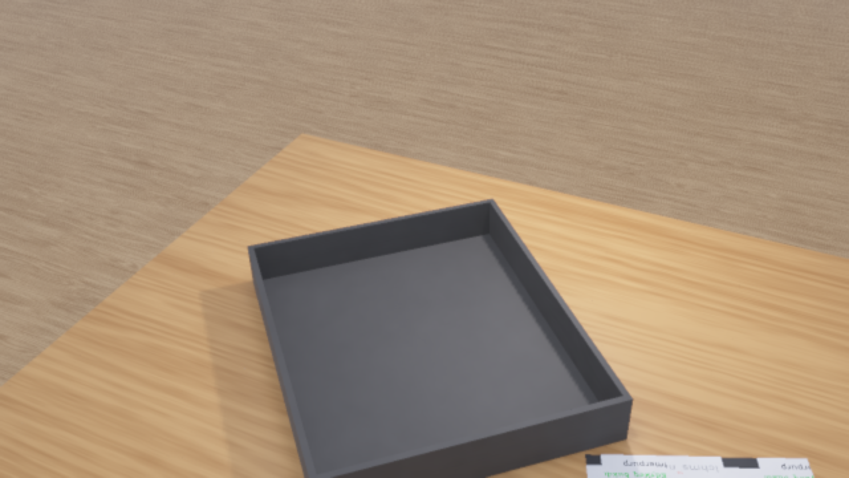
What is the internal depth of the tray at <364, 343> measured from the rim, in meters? 0.049 metres
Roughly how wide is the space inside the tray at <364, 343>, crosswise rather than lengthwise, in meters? 0.297 metres
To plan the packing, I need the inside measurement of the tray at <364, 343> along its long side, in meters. 0.354 metres
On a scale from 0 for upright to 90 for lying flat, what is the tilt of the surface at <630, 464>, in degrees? 90 deg
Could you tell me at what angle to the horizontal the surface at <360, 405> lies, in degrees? 0 deg
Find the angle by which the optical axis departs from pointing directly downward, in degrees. 54 deg
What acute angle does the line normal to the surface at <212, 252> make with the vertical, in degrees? 0 deg
